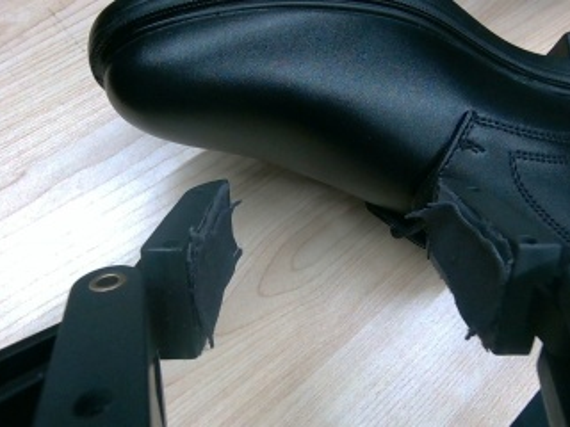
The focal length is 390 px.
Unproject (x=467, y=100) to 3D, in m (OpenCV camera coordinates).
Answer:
(0.058, -0.036, 0.120)

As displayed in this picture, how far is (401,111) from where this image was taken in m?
0.120

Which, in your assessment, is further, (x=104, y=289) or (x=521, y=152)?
(x=521, y=152)

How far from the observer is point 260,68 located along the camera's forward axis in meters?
0.115

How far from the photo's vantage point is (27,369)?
0.222 ft

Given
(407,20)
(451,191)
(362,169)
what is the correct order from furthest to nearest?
(362,169), (407,20), (451,191)

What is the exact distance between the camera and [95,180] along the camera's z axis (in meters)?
0.214

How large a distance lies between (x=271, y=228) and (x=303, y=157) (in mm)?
70

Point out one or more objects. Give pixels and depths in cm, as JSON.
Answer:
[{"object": "shoe", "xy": [301, 98], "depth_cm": 11.8}]

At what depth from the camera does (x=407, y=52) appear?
117 millimetres

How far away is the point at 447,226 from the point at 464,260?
0.033 feet

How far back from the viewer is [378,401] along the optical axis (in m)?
0.186

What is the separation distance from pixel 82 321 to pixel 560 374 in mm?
83

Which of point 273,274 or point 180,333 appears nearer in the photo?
point 180,333

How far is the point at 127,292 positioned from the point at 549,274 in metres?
0.080

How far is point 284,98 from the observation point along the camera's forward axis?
0.389 feet

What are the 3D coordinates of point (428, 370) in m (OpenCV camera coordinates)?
(0.073, 0.080, 0.192)

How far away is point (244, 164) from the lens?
222 mm
